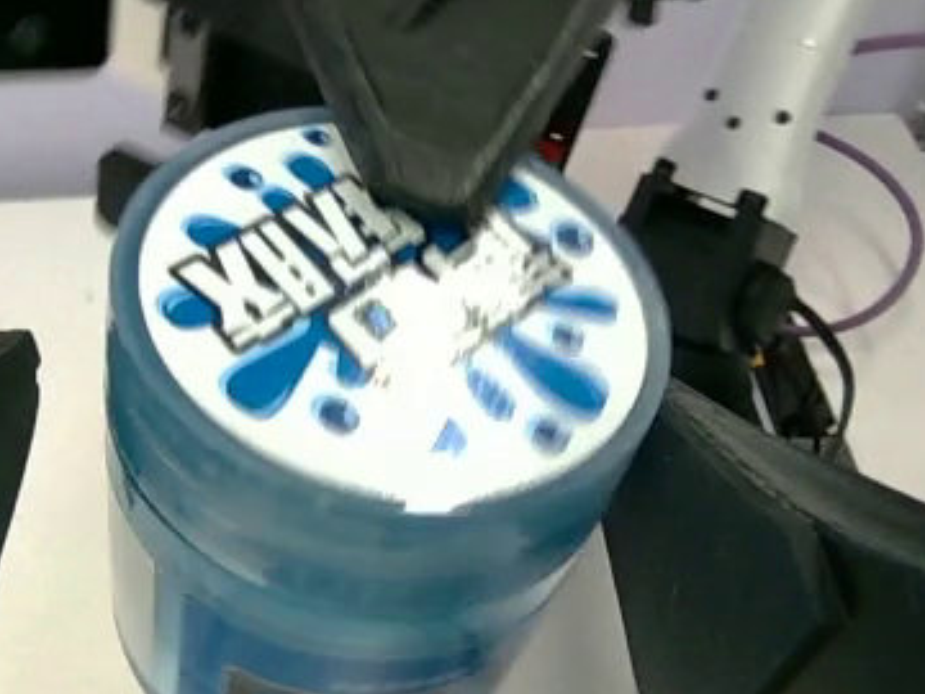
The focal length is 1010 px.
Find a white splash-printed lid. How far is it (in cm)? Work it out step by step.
Location: (427, 366)
Edges: (137, 261), (661, 378)
Size in the image = sqrt((661 - 137)**2 + (378 - 261)**2) = 537 px
True size ~ 5.8 cm
Depth = focal length * true size / size in the image = 1010 * 5.8 / 537 = 10.9 cm
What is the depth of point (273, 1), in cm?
20.4
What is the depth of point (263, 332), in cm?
10.5
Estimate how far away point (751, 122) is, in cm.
47.6
